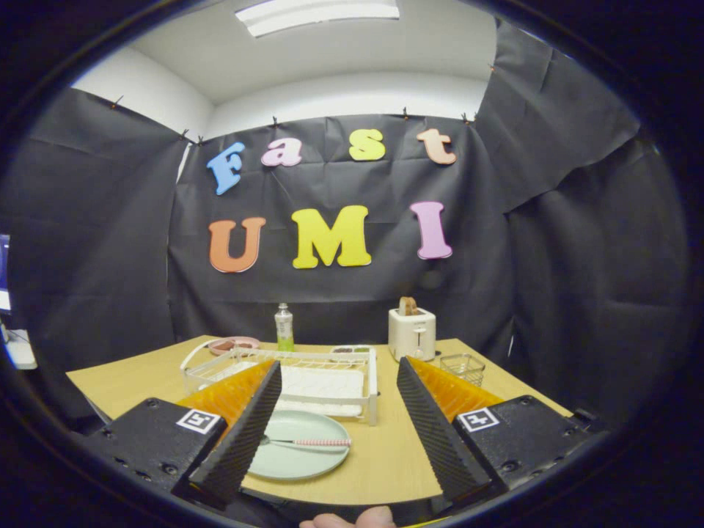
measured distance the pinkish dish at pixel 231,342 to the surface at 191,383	18.5 in
